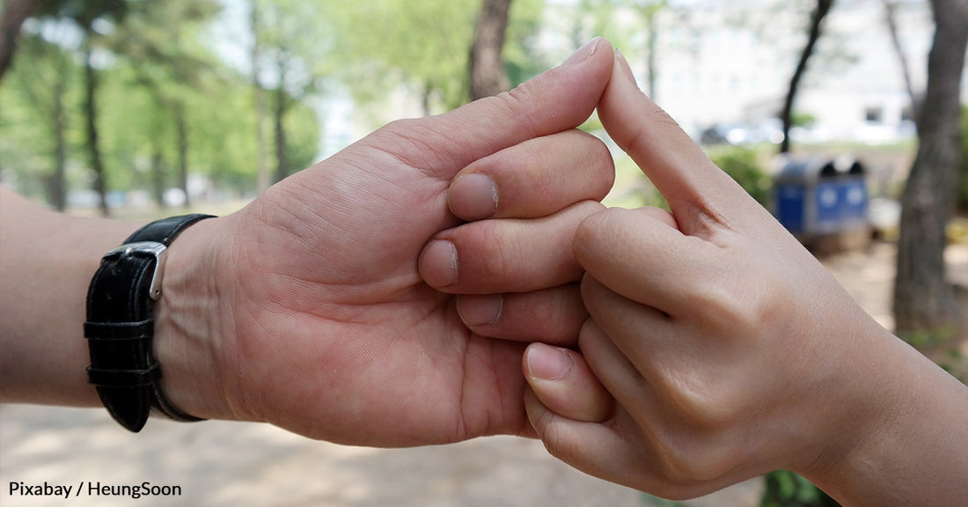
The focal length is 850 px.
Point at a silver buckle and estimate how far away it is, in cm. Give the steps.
Pixel: (145, 251)
Edge pixels: (128, 243), (161, 296)
Apparent span = sqrt((161 - 128)^2 + (296 - 243)^2) = 62 px
Physical span: about 1.9 cm
Depth = focal length * physical span / apparent span = 850 * 1.9 / 62 = 26.0 cm
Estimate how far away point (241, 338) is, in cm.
24.9
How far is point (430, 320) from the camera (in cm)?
26.8
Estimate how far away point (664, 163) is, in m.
0.23
